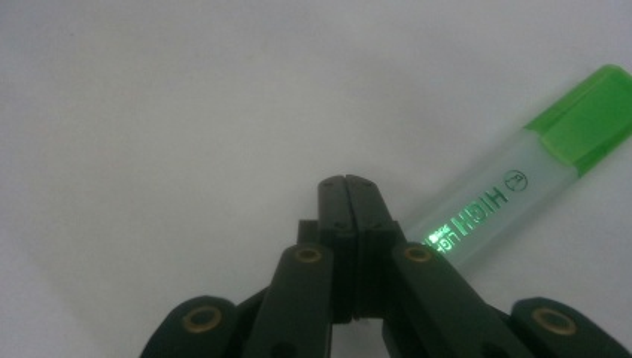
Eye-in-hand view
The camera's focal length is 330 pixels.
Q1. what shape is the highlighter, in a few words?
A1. long and straight, like a stick

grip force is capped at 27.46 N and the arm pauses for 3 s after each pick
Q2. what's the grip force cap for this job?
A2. the grip force is capped at 27.46 N.

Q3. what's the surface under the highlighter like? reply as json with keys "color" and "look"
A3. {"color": "white or pale grey", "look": "plain and smooth"}

Q4. Depth comparison between point [319, 240] and point [272, 240]: which is farther? Tell me briefly.
A4. That's point [272, 240].

Q5. Roughly how far is point [319, 240] from point [370, 27] in the actual scene (inches)? Tell me briefly.
A5. That's roughly 4.1 in.

Q6. Distance, the green-capped highlighter @ [514, 185] to point [272, 240] (inches)? Tell me briefly.
A6. I'd say 3.3 in.

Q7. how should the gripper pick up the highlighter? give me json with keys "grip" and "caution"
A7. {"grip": "open the fingers and close them across the middle of the barrel", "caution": "don't pull on the cap, it might come off"}

